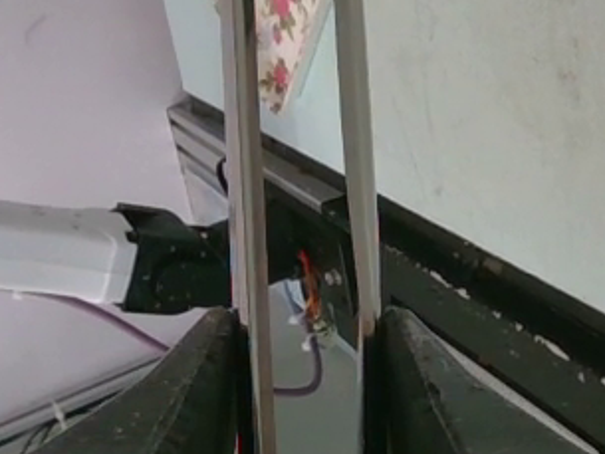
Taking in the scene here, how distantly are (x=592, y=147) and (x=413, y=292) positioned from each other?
0.216 m

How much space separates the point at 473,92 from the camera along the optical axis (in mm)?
415

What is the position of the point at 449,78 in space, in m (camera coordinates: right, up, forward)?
(0.074, 0.075, 0.430)

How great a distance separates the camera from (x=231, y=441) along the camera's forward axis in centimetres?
13.1

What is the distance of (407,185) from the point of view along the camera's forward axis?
510 millimetres

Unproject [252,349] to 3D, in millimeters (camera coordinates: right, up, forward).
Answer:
(-8, -19, 136)

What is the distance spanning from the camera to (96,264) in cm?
58.4

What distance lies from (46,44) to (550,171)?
24.92 inches

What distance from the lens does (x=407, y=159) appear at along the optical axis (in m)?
0.500

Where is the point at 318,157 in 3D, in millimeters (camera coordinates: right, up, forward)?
(11, 50, 617)

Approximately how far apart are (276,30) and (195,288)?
0.635 ft

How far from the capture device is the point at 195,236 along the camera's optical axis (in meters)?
0.630

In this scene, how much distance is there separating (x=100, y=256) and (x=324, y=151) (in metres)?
0.171

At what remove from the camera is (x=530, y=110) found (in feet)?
1.243

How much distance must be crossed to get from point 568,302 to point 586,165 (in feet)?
0.274

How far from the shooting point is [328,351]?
2.361 ft

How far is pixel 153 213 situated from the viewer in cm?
64.6

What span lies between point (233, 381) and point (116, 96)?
32.54 inches
